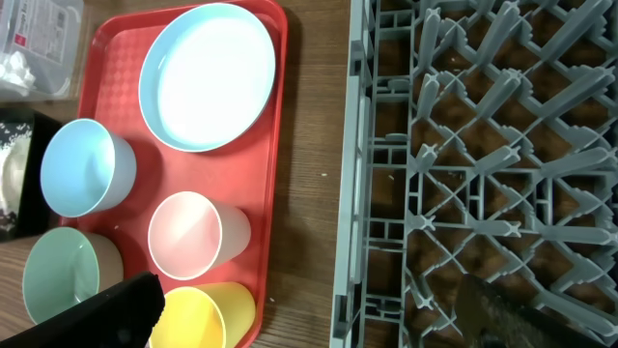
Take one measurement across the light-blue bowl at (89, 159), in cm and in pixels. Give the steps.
Actual size ≈ 11.7 cm
Edges: (47, 148), (124, 198)
Apparent size = √((124 − 47)² + (198 − 148)²) = 92 px
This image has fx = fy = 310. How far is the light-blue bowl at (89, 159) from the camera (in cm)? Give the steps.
Depth = focal length × actual size / apparent size = 310 × 11.7 / 92 = 39.4 cm
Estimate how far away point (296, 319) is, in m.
0.322
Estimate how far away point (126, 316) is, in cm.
7.7
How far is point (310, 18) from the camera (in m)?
0.365
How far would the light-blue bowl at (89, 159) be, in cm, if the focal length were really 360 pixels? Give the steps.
Depth = focal length × actual size / apparent size = 360 × 11.7 / 92 = 45.8 cm
